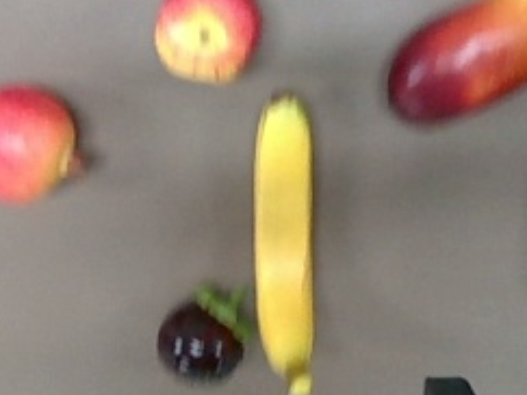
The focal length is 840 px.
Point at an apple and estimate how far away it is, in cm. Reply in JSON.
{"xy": [211, 18], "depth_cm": 50.9}
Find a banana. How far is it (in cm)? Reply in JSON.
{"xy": [283, 192], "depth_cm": 55.6}
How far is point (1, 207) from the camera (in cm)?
61.7
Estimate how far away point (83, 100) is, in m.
0.593
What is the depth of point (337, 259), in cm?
60.3
